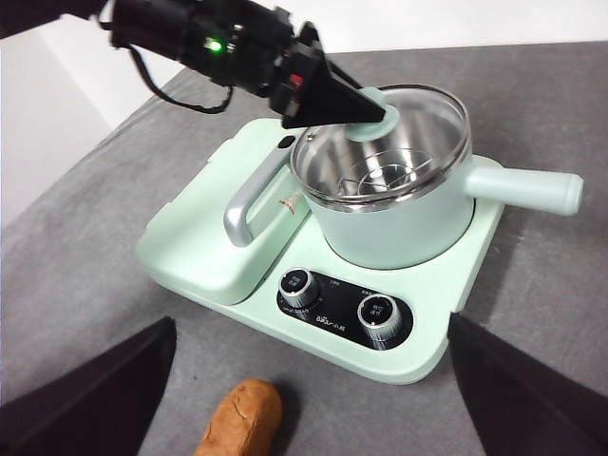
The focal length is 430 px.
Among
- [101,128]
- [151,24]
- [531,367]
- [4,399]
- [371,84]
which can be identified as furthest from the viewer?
[101,128]

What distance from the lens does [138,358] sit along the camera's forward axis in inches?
3.92

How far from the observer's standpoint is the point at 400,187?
0.326 m

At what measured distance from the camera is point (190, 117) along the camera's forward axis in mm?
851

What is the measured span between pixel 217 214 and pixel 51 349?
0.939 ft

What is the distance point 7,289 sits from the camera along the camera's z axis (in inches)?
25.92

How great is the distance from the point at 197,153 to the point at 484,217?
0.517 meters

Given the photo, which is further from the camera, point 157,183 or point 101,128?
point 101,128

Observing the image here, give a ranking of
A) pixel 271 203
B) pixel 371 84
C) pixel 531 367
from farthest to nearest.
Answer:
pixel 371 84 > pixel 271 203 > pixel 531 367

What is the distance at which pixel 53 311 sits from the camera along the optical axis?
1.930 feet

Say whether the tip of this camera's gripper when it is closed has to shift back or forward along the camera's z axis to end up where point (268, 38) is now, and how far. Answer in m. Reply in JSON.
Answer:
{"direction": "forward", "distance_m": 0.177}

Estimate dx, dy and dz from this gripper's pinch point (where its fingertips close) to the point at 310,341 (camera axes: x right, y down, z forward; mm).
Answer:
(-2, 70, 248)

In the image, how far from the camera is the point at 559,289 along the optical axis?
1.259ft

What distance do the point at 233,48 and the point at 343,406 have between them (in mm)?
303

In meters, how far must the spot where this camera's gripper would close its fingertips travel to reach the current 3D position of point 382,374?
0.234

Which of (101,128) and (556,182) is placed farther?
(101,128)

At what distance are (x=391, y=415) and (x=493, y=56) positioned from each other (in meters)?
0.550

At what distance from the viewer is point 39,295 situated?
620mm

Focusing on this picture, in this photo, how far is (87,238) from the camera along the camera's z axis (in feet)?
2.218

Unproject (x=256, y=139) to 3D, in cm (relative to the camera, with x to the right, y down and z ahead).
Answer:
(-7.1, -11.2, 54.8)

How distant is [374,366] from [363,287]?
0.075m

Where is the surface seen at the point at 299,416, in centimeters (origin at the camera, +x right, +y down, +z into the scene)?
(-1.1, 17.0, 38.3)

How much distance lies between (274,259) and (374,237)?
121mm

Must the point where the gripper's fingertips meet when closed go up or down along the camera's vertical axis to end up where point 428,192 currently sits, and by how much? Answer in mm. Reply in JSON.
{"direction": "up", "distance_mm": 56}

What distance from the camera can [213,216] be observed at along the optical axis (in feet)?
1.545

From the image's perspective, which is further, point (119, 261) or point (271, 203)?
point (119, 261)

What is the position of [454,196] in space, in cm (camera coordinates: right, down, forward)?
(11.5, -2.5, 34.7)
